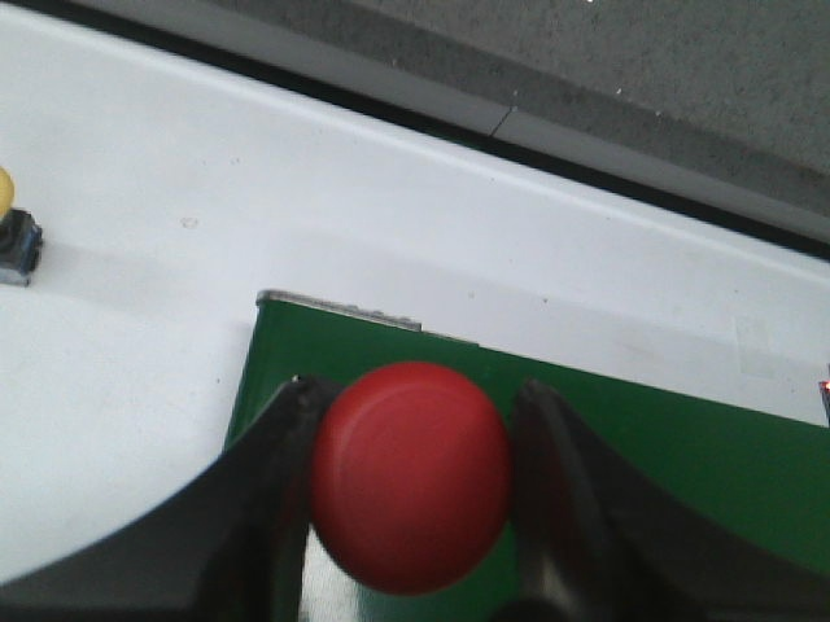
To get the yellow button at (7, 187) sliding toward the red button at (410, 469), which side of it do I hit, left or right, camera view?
left

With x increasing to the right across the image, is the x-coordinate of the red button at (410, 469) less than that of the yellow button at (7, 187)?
no

